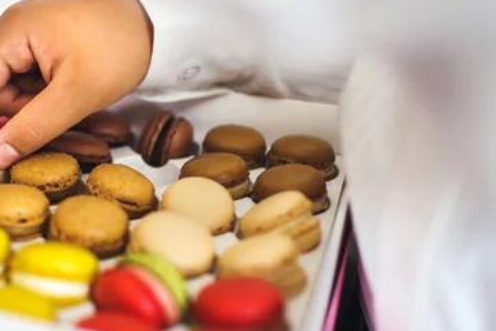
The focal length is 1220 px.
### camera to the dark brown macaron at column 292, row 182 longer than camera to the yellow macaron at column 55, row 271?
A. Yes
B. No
A.

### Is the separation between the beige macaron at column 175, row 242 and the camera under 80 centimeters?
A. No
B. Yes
B.

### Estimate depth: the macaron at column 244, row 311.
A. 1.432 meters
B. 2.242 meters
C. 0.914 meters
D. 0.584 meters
D.

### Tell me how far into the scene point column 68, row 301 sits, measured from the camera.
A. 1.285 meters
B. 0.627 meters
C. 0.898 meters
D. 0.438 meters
B.

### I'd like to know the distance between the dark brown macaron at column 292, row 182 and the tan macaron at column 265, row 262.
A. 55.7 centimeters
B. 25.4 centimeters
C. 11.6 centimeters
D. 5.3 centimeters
C.

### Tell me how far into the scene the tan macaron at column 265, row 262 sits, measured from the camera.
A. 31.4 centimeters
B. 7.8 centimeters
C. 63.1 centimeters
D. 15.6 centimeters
C.

